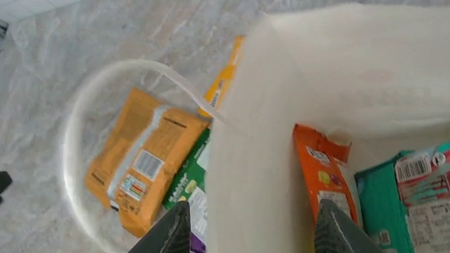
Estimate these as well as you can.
To drag the teal packet near x=416, y=216 away from the centre of the photo, which way should it be pulled, left or right? Format: JSON
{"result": "right"}

If the gripper is at the image centre, which way, right or left, must it move in the image to reach the teal packet near x=416, y=216? Format: JSON
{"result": "right"}

